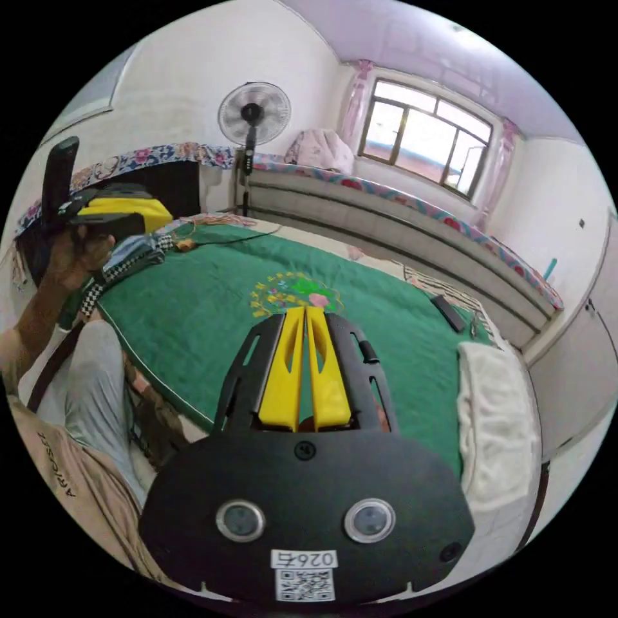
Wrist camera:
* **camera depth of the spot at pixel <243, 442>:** 46mm
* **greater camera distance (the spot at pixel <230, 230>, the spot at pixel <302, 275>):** the spot at pixel <230, 230>
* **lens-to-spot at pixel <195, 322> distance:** 452mm
